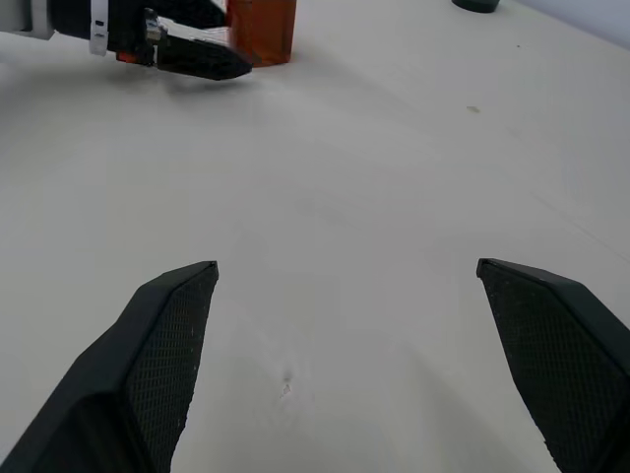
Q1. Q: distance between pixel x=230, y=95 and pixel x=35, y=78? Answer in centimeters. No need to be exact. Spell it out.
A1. fifteen centimetres

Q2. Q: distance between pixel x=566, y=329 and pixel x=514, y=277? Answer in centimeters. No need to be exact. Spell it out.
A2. two centimetres

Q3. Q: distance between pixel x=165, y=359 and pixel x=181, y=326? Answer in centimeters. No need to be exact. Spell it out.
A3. one centimetre

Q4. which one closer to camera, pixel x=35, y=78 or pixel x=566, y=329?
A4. pixel x=566, y=329

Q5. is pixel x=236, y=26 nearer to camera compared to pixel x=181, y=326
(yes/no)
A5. no

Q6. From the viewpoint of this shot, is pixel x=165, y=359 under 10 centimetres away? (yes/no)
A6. yes

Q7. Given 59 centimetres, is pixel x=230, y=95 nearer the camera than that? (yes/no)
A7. yes

